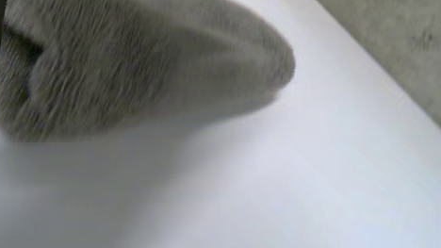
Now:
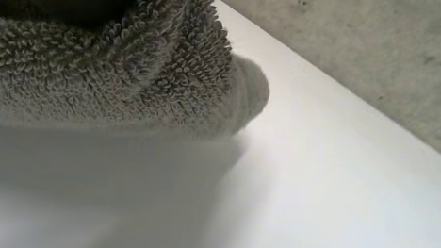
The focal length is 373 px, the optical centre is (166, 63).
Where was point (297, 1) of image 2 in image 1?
[421, 33]
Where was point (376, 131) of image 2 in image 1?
out of view
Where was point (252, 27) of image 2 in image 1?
[358, 51]
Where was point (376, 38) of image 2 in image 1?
out of view
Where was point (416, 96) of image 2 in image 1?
out of view
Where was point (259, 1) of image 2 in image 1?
[373, 22]
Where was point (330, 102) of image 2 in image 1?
[438, 161]
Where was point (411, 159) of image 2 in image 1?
out of view
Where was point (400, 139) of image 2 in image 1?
out of view
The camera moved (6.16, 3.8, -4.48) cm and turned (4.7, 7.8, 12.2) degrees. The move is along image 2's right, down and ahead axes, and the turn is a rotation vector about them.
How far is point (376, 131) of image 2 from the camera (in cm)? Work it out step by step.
In image 1: out of view, so can't triangulate
Depth ≈ 53.6 cm
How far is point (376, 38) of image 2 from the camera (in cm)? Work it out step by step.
In image 1: out of view, so can't triangulate
Depth ≈ 58.2 cm
